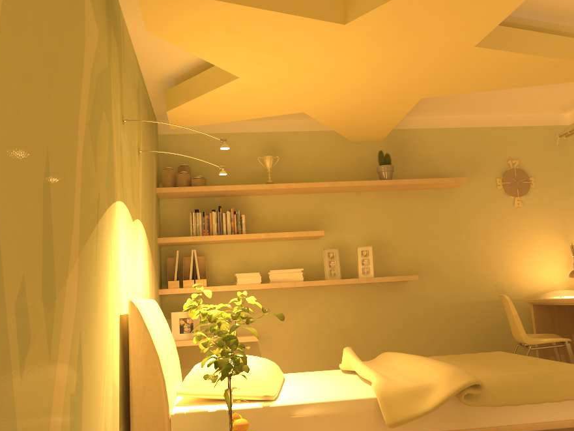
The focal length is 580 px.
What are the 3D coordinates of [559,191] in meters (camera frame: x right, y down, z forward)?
(2.50, -0.22, 5.33)

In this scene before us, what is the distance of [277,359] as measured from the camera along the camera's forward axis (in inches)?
189

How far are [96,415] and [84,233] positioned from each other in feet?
2.11

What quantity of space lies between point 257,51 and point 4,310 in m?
2.20

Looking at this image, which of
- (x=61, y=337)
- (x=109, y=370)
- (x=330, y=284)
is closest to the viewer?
(x=61, y=337)

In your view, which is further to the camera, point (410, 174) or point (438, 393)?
point (410, 174)

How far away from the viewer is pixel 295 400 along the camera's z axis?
271cm

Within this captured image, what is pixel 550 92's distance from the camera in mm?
4769

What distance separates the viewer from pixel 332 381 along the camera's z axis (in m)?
3.23

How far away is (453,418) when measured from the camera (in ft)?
8.90

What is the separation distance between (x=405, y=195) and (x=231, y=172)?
1.55 meters

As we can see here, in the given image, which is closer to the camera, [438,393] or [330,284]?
[438,393]

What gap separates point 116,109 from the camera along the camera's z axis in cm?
273

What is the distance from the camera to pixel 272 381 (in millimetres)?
2874

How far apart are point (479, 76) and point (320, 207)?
1.86 m

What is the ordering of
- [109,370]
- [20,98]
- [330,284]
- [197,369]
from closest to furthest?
[20,98]
[109,370]
[197,369]
[330,284]

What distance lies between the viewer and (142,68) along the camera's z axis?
378 cm

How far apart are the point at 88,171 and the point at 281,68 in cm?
158

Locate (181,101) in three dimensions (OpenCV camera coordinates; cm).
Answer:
(-70, -75, 381)

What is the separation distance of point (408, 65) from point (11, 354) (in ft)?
9.09

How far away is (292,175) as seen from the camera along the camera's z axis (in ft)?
16.5

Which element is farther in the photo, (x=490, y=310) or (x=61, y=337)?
(x=490, y=310)

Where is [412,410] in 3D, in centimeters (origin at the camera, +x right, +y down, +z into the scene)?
(56, 87, 259)
